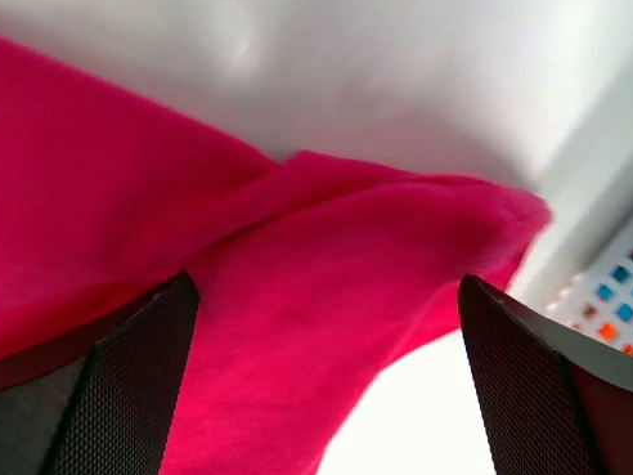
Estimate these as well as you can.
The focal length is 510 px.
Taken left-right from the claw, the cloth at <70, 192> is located 7 centimetres left.
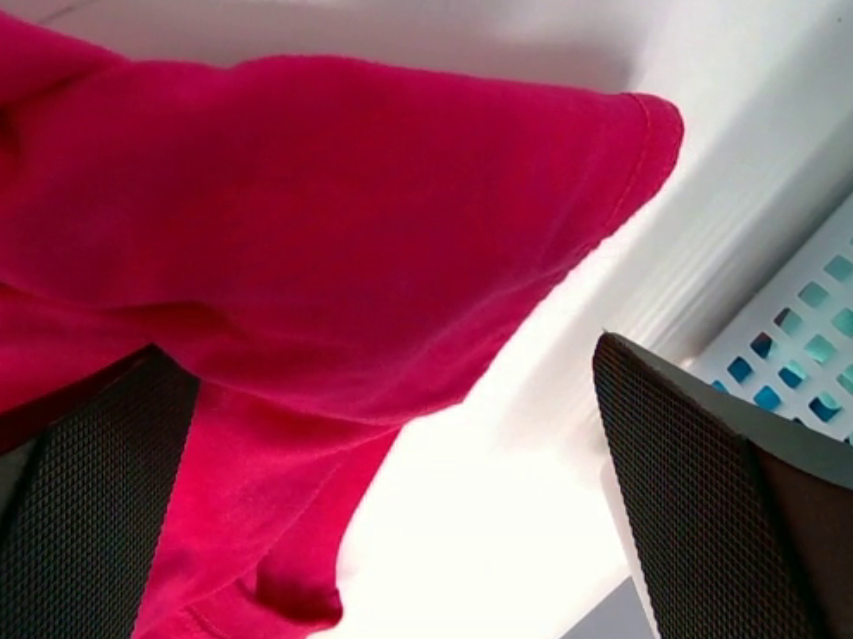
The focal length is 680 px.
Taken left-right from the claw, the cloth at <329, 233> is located 1 centimetre left.
